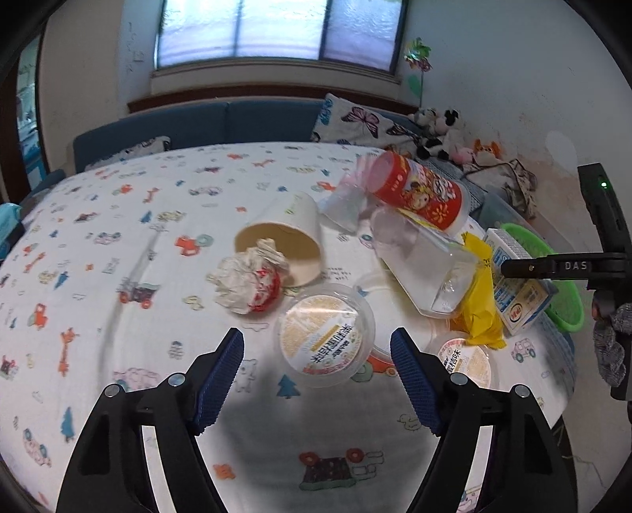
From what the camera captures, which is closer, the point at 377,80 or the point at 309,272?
the point at 309,272

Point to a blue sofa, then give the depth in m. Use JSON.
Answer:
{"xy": [221, 118], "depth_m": 1.014}

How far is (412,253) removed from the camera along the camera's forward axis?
0.19 m

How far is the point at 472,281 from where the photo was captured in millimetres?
160

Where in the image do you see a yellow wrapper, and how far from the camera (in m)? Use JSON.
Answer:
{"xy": [479, 299], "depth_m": 0.154}

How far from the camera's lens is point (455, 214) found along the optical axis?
255mm

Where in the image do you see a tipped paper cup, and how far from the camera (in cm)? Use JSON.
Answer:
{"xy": [284, 245], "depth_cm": 19.3}

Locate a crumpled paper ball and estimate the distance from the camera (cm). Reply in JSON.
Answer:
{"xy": [248, 282], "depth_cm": 16.5}

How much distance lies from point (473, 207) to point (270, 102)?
1117 mm

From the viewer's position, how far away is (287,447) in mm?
124

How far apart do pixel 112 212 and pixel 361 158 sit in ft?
1.25

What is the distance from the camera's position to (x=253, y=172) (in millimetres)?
393

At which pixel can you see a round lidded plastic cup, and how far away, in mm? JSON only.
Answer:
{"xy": [324, 336], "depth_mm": 152}

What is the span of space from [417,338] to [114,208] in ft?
1.51

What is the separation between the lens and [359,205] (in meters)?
0.26

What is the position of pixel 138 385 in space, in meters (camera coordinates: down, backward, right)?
(0.087, -0.131, -0.132)

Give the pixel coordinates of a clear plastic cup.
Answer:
(422, 264)

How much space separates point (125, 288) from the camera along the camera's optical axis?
18.4cm

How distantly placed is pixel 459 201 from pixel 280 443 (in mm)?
305

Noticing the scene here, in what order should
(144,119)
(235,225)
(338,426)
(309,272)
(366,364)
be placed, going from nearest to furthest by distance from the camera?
(338,426), (366,364), (309,272), (235,225), (144,119)

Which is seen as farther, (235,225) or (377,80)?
(377,80)

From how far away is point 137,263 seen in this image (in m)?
0.22

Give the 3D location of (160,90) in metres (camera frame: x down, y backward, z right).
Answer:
(-1.399, -1.226, -1.218)
